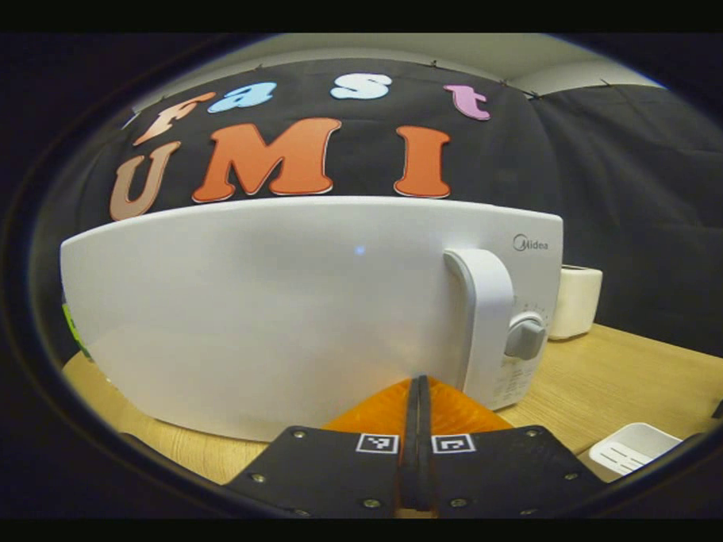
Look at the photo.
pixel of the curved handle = (487, 323)
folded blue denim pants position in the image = no folded blue denim pants visible
